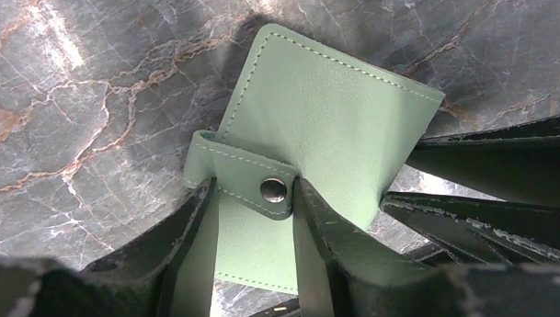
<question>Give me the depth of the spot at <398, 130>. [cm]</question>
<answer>approx. 15.2 cm</answer>
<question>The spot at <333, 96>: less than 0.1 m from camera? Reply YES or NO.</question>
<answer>NO</answer>
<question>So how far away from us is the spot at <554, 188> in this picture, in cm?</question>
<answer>approx. 14.7 cm</answer>
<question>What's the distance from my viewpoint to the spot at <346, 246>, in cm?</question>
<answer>approx. 8.6 cm</answer>
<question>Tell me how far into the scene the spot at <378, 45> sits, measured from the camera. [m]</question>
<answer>approx. 0.152 m</answer>
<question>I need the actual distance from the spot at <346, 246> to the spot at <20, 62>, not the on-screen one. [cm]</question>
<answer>approx. 11.2 cm</answer>
